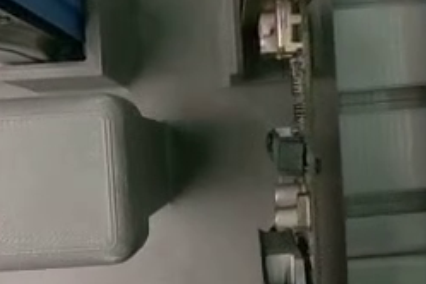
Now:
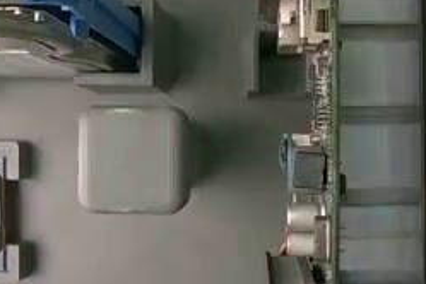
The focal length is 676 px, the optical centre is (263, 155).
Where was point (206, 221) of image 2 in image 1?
[188, 245]
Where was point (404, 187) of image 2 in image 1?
out of view
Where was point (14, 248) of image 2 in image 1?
out of view
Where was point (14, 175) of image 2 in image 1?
out of view
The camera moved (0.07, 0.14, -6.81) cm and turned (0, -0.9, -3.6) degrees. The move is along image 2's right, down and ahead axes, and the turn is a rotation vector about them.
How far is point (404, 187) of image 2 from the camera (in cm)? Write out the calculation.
Match in image 1: out of view, so can't triangulate
Estimated depth ≈ 32.6 cm
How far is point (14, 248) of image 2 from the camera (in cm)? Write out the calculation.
Match in image 1: out of view, so can't triangulate
Estimated depth ≈ 30.8 cm
